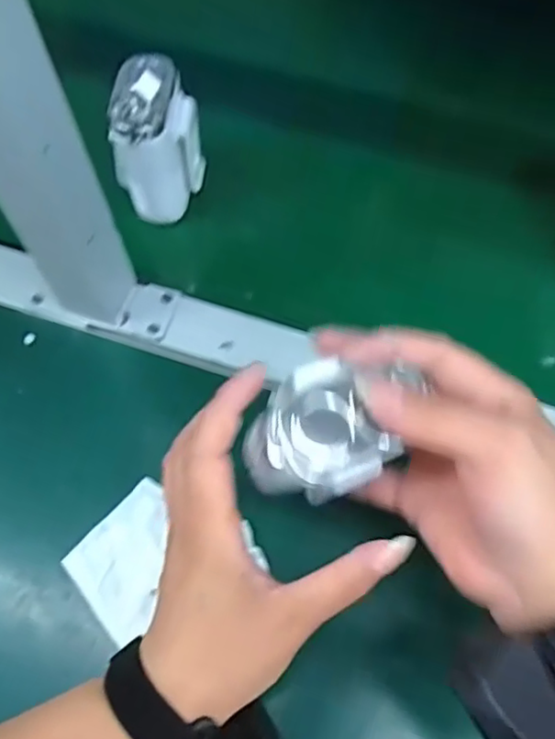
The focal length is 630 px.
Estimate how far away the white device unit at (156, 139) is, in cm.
42.3
